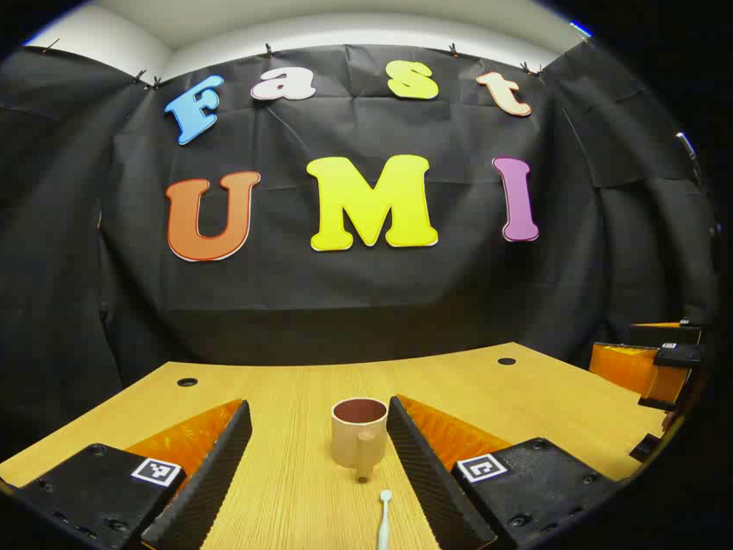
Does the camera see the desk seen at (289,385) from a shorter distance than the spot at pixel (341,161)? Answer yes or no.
yes

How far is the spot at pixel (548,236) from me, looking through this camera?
It's about 29.8 inches away.

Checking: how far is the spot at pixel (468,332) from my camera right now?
Roughly 29.5 inches from the viewpoint.

